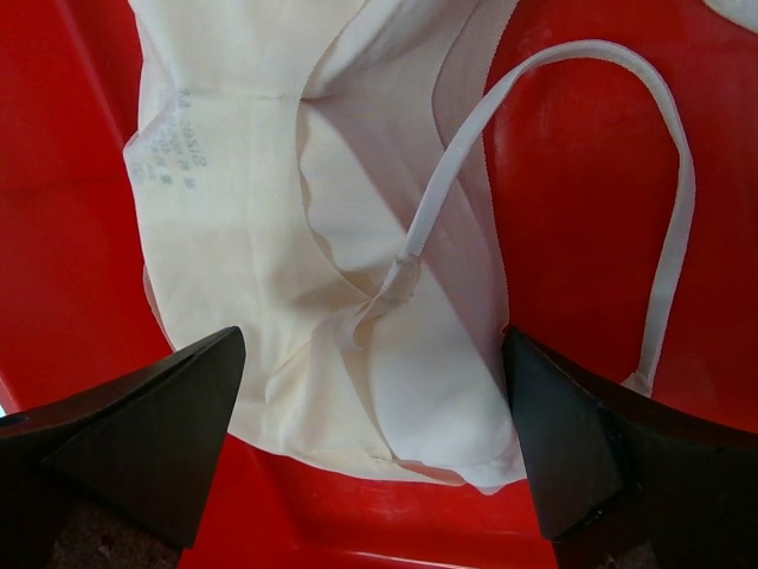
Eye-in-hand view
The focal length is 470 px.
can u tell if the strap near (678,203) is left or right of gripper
Right for the strap near (678,203).
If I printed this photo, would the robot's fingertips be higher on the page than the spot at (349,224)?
No.
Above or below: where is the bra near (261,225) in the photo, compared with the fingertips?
In the photo, the bra near (261,225) is above the fingertips.
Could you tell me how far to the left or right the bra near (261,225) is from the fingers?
From here, 2.8 cm left.
